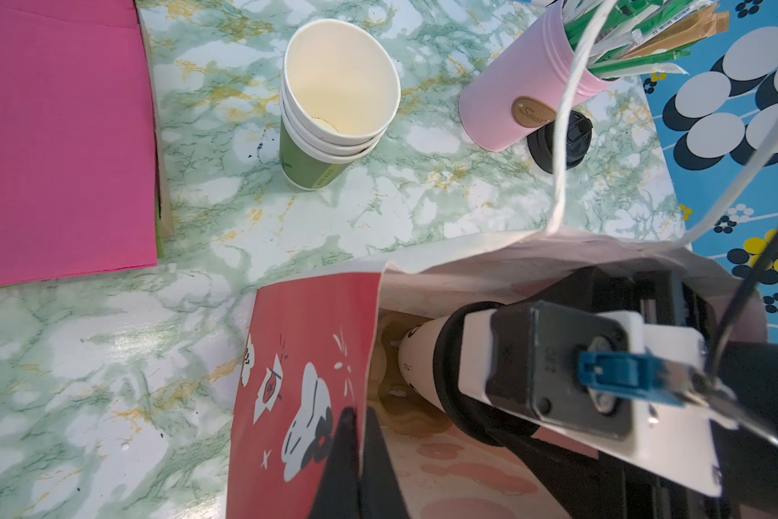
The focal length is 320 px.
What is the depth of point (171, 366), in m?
0.283
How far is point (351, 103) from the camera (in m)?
0.274
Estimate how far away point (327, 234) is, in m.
0.357
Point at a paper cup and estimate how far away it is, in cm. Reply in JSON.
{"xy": [340, 79], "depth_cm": 26.1}
